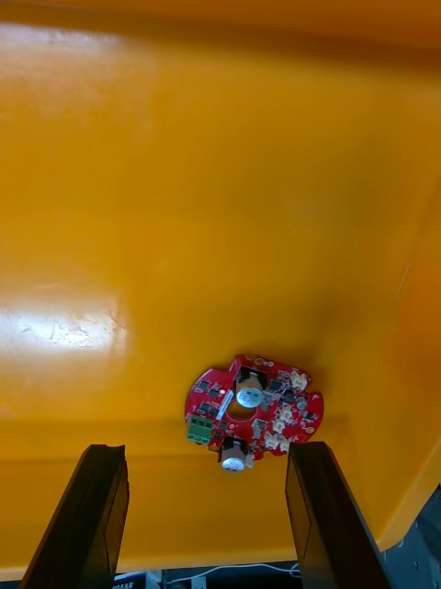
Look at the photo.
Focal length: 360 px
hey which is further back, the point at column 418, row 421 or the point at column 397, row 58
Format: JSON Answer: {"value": "point at column 418, row 421"}
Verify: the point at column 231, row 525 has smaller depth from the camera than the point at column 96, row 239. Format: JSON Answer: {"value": false}
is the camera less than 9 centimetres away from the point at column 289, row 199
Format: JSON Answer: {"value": false}
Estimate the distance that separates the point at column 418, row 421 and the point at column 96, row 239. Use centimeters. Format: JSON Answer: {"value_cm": 19.6}
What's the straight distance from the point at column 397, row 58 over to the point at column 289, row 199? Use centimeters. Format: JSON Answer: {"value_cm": 7.2}
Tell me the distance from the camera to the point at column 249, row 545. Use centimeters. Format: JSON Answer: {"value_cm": 22.7}
